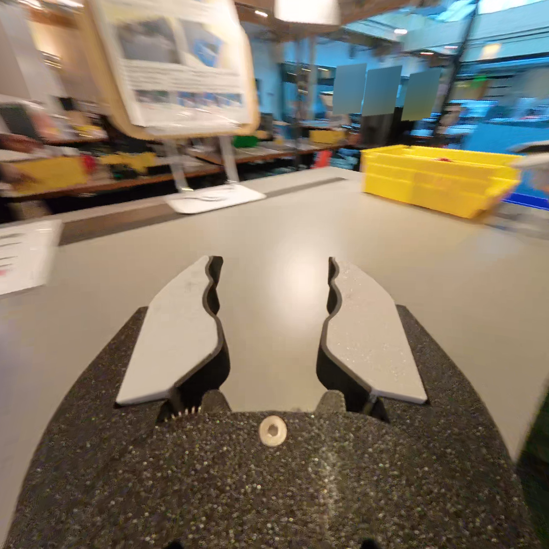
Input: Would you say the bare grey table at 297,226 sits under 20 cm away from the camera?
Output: nope
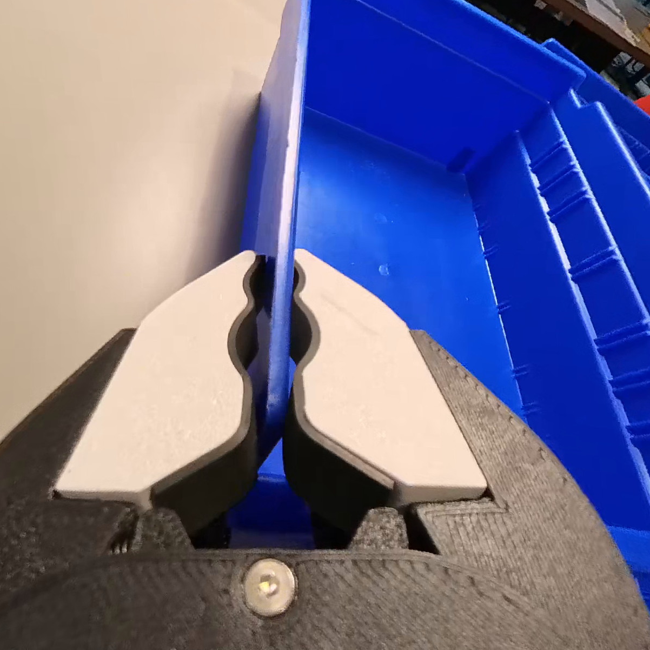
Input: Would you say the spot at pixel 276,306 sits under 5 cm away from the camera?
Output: nope
